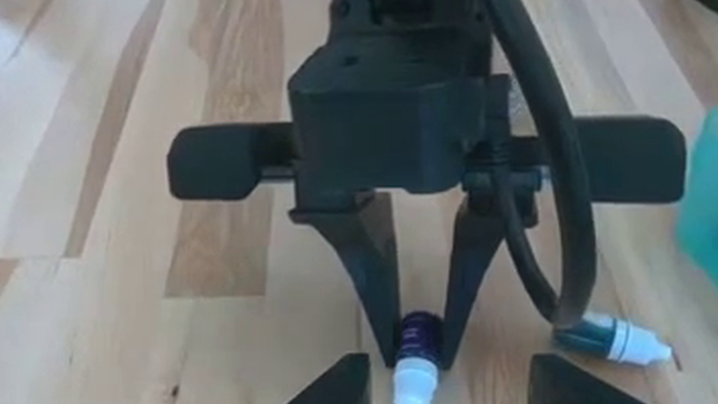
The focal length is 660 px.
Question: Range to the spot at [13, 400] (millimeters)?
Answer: Approximately 267 mm.

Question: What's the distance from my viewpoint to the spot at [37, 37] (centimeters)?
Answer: Close to 46.7 cm.

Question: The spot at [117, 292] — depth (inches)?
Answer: Roughly 12.1 in.

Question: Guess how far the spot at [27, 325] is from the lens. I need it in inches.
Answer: It's 11.6 in away.

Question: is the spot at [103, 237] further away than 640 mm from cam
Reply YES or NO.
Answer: NO

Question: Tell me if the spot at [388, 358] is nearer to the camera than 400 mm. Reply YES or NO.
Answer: YES

